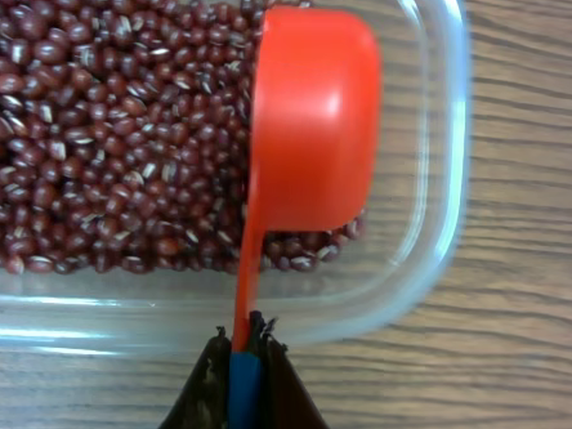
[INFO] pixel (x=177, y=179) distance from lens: 5 inches.
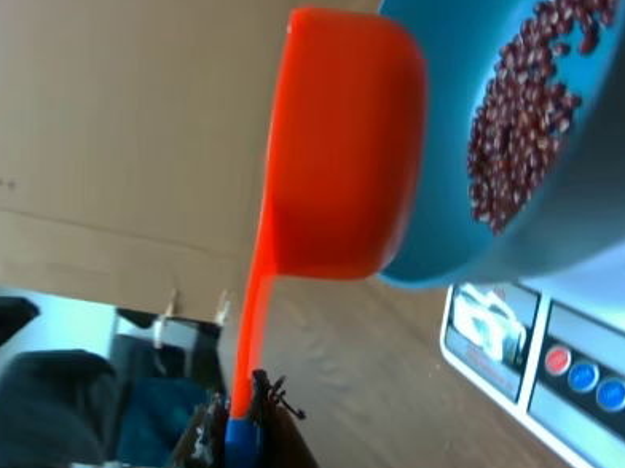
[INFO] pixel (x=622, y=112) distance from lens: 5 inches.
